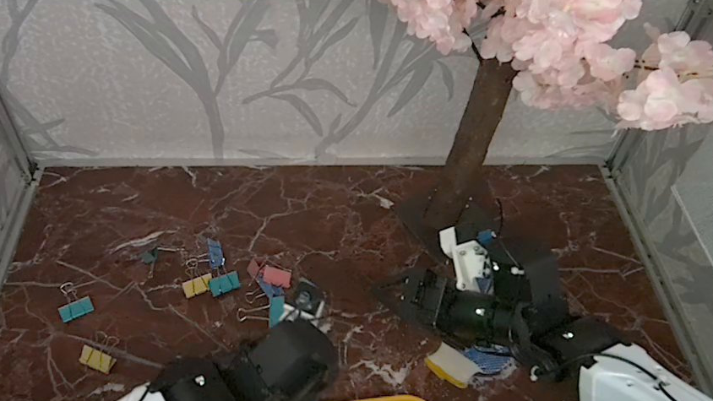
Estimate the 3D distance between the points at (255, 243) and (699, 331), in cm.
76.5
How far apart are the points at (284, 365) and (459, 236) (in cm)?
32.5
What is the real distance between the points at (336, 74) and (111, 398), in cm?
66.3
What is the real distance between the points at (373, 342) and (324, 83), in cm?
47.4
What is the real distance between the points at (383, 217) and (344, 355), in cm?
29.6
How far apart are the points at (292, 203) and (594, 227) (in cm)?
55.5
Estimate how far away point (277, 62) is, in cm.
109.8
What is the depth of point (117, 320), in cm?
101.5
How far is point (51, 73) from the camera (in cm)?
111.1
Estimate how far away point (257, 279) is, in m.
1.033
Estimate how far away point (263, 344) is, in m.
0.572
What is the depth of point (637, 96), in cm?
48.9
